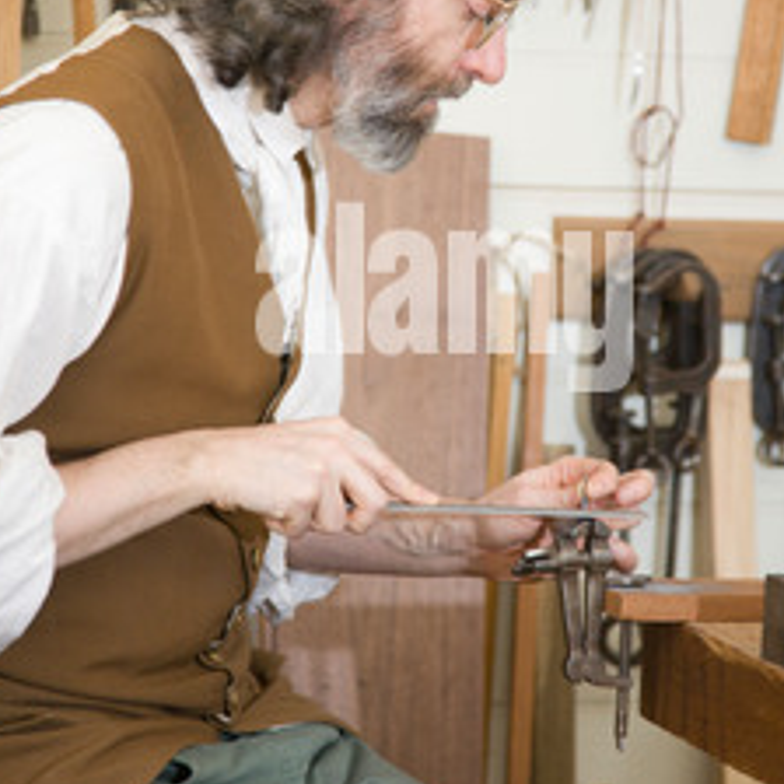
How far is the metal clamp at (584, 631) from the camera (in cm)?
208.6
